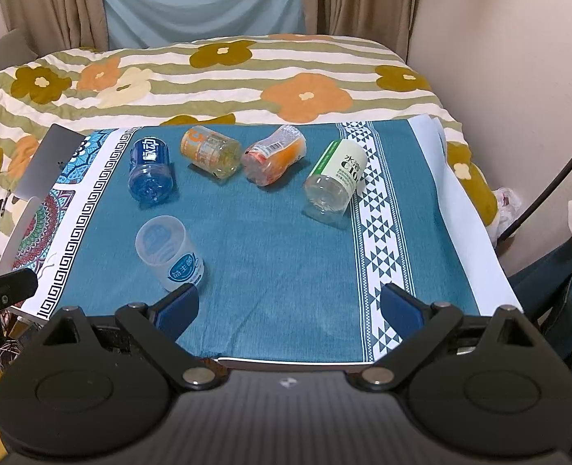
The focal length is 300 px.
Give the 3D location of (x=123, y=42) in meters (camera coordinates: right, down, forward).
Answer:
(-0.949, -1.085, 1.326)

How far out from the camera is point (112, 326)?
0.259ft

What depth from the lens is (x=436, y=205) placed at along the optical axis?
0.406m

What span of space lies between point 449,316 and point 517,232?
3.006ft

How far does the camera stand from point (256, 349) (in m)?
0.303

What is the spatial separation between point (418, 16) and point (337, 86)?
70.8 cm

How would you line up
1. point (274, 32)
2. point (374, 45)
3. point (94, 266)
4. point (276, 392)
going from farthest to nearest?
point (274, 32) → point (374, 45) → point (94, 266) → point (276, 392)

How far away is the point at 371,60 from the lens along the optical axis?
1.053m

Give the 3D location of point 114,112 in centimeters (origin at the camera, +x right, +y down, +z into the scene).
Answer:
(-59.9, -40.7, 87.8)

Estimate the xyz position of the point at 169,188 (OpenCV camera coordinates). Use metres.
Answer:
(-0.163, -0.061, 0.404)

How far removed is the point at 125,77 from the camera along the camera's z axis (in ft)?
3.286

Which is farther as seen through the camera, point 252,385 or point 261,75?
point 261,75

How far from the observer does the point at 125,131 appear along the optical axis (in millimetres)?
522

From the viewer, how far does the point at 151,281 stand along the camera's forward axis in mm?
347

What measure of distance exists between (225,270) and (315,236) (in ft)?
0.392

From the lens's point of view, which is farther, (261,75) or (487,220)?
(261,75)

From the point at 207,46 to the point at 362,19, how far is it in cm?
78.2

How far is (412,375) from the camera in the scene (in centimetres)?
5.9

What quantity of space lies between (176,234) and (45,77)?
134.6cm

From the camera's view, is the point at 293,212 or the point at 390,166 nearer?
the point at 293,212

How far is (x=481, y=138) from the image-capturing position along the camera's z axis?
2.800ft

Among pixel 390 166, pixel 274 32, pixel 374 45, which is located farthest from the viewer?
pixel 274 32

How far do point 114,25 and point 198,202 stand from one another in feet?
5.308
